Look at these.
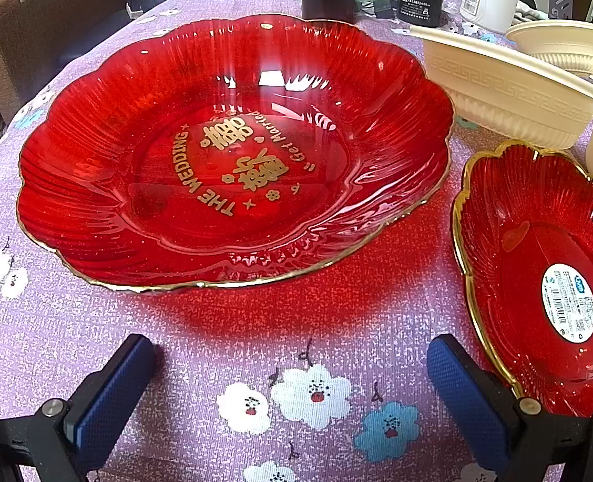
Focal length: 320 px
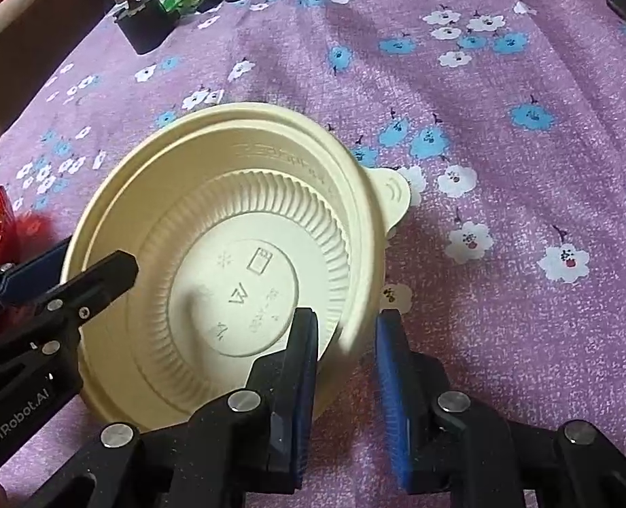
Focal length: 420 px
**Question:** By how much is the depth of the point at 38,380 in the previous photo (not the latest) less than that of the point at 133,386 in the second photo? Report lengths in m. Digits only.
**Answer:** 0.07

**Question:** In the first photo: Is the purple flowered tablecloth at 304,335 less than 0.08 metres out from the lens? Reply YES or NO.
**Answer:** NO

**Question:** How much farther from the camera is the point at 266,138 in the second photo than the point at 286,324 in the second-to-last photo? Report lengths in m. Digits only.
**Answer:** 0.05

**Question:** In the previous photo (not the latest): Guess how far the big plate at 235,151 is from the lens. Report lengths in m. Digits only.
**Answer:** 0.17

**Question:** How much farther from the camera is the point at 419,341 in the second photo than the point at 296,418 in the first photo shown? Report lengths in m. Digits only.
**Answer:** 0.06

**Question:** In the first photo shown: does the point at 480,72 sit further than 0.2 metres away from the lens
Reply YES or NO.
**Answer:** NO

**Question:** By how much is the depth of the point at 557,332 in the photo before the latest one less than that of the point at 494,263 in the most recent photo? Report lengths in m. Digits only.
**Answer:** 0.05

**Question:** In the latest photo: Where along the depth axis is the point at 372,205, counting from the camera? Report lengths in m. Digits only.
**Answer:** 0.13

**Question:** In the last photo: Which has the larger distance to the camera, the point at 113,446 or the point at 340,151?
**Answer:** point at 340,151

